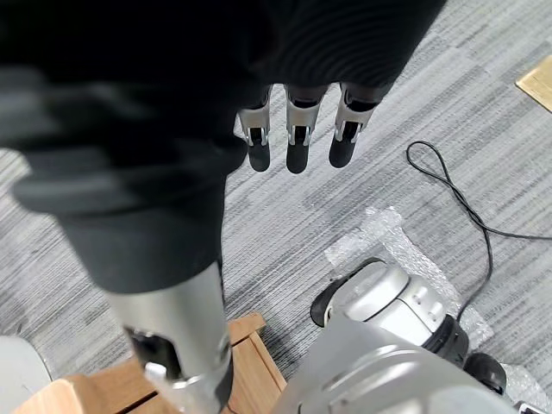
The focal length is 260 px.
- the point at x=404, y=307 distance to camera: 24.3 cm
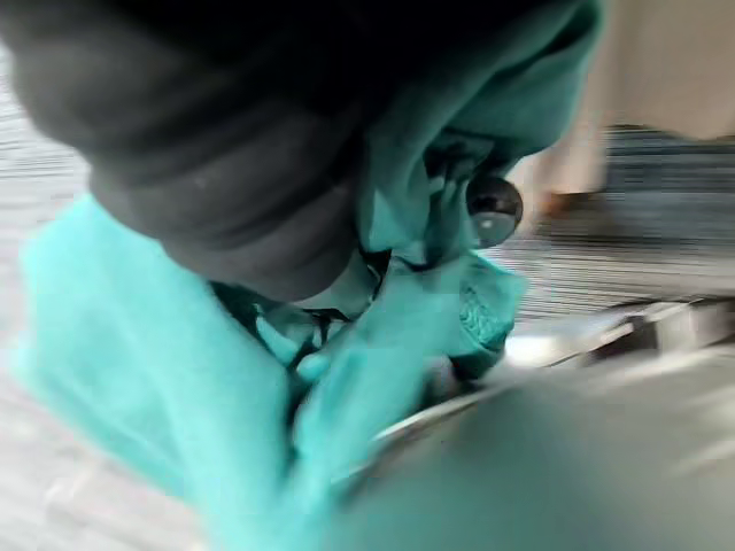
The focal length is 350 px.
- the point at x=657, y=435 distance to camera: 14.6 cm
